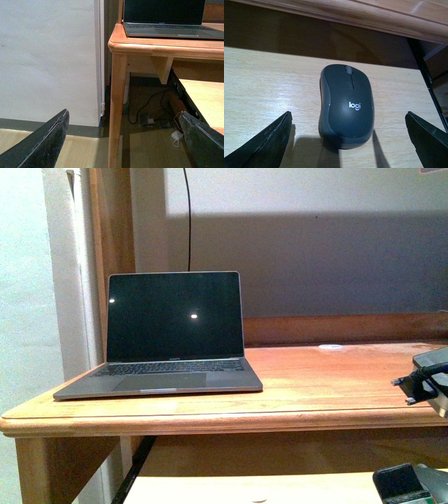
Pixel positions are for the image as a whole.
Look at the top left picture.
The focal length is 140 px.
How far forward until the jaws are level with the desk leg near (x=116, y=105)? Roughly 26.7cm.
